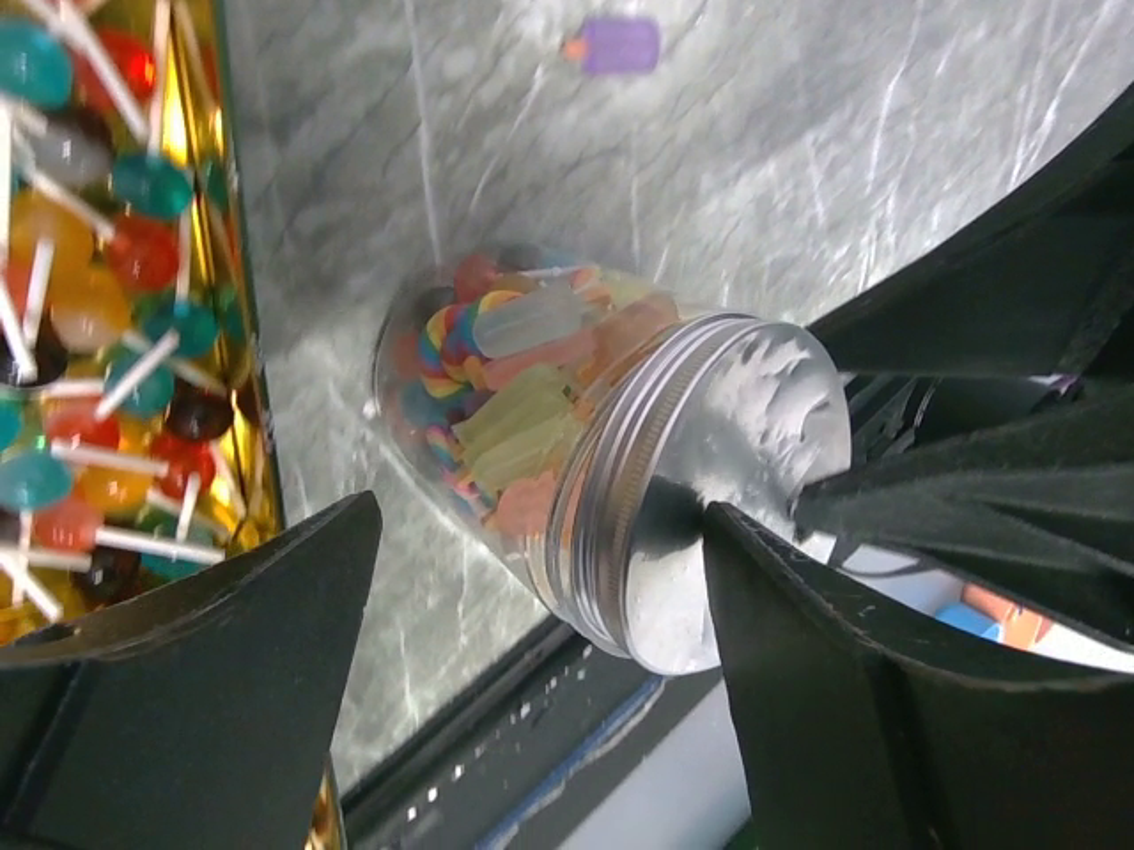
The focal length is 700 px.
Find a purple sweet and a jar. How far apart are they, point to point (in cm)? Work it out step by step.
Purple sweet: pixel (612, 45), depth: about 20.9 cm
Jar: pixel (569, 408), depth: about 14.6 cm
Difference across the image: about 11.3 cm
Depth difference = 20.9 - 14.6 = 6.3 cm
Total distance = sqrt(difference across the image^2 + depth difference^2) = sqrt(11.3^2 + 6.3^2) = 12.9 cm
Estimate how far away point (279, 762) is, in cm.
10.0
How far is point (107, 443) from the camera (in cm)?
15.4
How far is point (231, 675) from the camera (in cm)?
8.6
